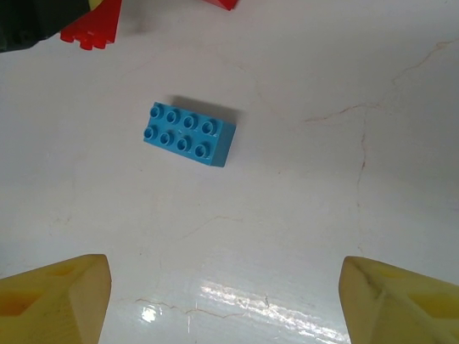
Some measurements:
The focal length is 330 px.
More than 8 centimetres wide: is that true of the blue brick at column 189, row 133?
no

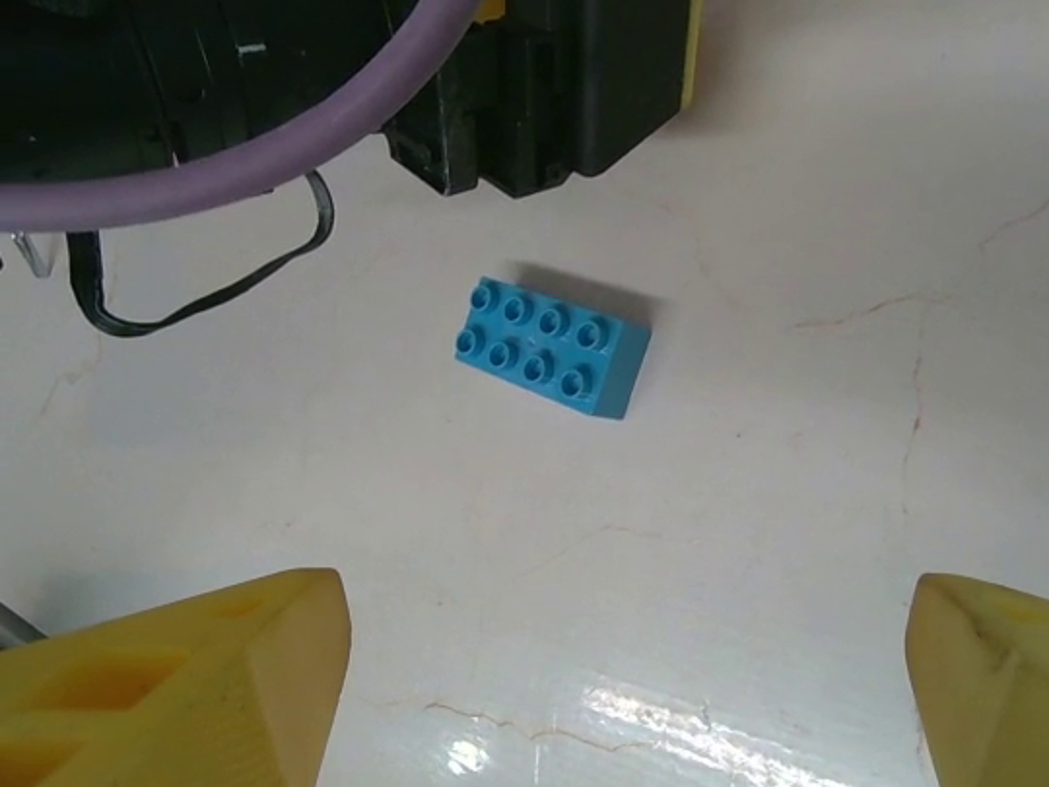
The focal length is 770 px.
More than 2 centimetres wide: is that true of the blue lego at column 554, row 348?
yes

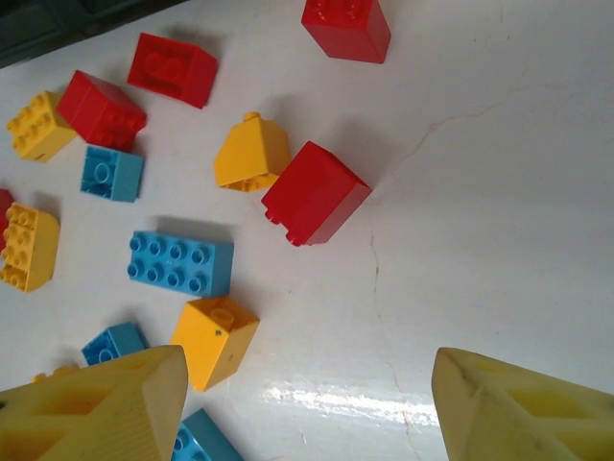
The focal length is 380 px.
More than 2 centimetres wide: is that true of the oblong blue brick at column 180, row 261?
yes

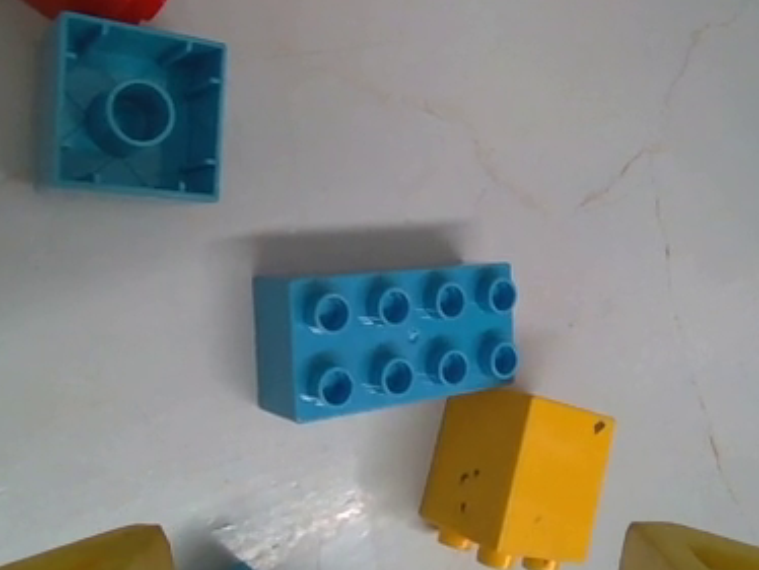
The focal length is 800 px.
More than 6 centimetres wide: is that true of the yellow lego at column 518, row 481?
no

